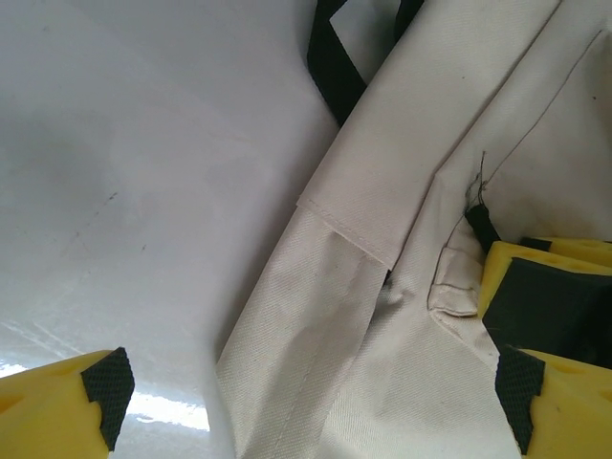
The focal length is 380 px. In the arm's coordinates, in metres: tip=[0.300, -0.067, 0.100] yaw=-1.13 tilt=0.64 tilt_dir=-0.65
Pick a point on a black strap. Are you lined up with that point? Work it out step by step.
Black strap: pixel (335, 57)
Going straight down, the gripper lands at: (210, 280)
Offset right in the image ≈ 0.059 m
Offset up in the image ≈ 0.095 m
Image right, in the arm's axes = (cos(yaw), sin(yaw)) = (cos(-1.13), sin(-1.13)) = (0.427, -0.904)
Image up, in the arm's axes = (-sin(yaw), cos(yaw)) = (0.904, 0.427)
Move = offset right × image right + offset up × image up = 0.059 × (0.427, -0.904) + 0.095 × (0.904, 0.427) = (0.111, -0.013) m
Target = tip + move = (0.300, -0.067) + (0.111, -0.013) = (0.411, -0.080) m
Length of the move = √(0.111² + (-0.013)²) = 0.112 m
Lined up (within 0.02 m)? 0.112 ≥ 0.02, so no
